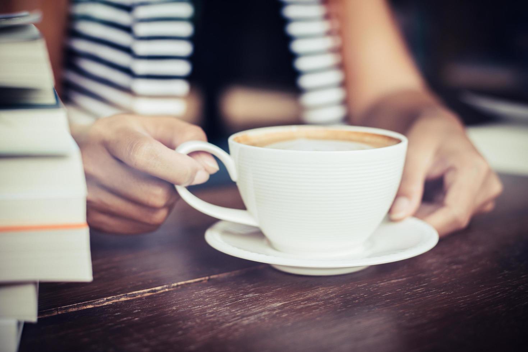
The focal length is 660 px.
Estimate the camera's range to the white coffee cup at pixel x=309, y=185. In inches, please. Approximately 15.4 in.
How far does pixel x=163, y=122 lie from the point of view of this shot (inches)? Depth: 18.3 in.
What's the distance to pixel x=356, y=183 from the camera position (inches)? That's 15.6 in.
